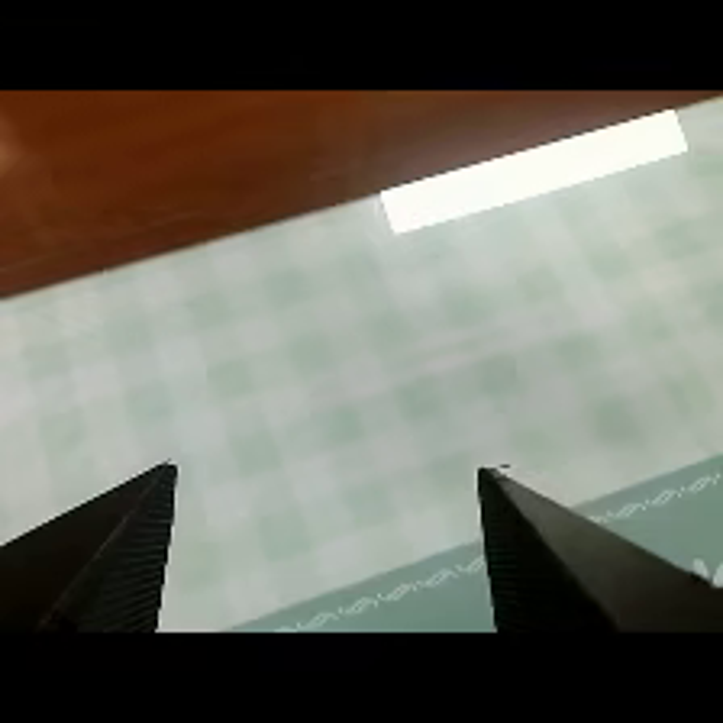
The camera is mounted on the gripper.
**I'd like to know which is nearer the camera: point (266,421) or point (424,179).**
Point (266,421)

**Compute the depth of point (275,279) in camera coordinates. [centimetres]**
74.2 centimetres

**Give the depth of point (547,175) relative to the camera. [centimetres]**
78.8 centimetres

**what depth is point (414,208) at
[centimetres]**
77.4 centimetres

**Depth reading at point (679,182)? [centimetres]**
78.3 centimetres

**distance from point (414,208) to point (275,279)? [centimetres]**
15.8 centimetres

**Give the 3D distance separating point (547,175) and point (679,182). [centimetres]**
13.3 centimetres

